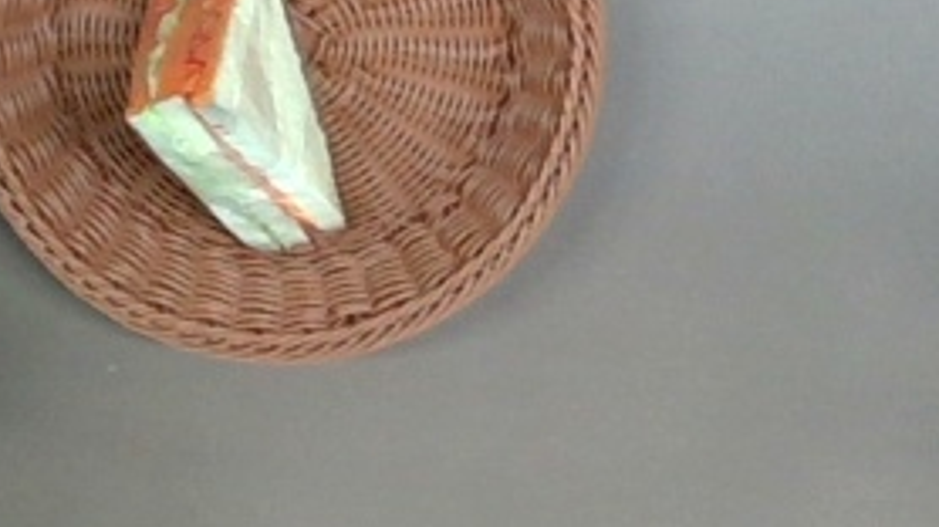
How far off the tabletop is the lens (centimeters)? The camera is at 64.0 cm.
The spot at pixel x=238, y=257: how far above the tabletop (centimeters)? Its height is 2.1 cm.
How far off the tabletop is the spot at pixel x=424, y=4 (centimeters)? It's 1.6 cm up.
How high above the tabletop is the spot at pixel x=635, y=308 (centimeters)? It's 0.0 cm up.
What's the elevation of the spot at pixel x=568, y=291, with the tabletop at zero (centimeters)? It's 0.0 cm up.
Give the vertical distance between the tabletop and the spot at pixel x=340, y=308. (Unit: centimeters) It's 4.0 cm up.
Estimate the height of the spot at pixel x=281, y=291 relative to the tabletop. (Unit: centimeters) Its height is 3.2 cm.
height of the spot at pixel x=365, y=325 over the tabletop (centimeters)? Its height is 5.1 cm.
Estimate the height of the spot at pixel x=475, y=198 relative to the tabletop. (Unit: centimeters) Its height is 3.0 cm.
